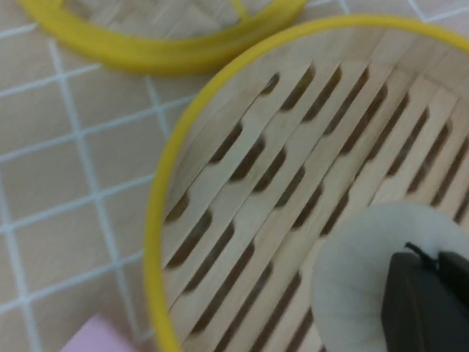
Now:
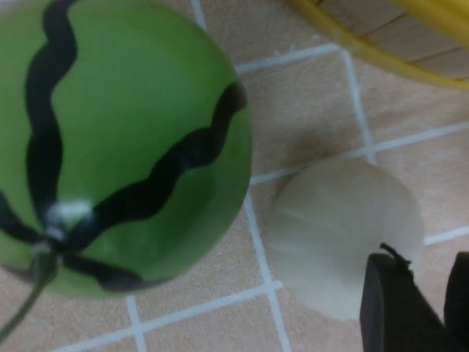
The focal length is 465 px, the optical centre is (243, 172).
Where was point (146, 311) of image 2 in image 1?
out of view
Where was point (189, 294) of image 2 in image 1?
out of view
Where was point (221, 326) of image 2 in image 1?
out of view
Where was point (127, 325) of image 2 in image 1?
out of view
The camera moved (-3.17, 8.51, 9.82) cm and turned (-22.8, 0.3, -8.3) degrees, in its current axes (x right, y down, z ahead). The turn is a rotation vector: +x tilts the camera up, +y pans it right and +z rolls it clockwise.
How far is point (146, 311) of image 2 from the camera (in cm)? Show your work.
Match in image 1: out of view, so can't triangulate
Depth by eye ≈ 16.2 cm
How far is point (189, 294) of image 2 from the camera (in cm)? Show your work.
Match in image 1: out of view, so can't triangulate
Depth by eye ≈ 16.4 cm
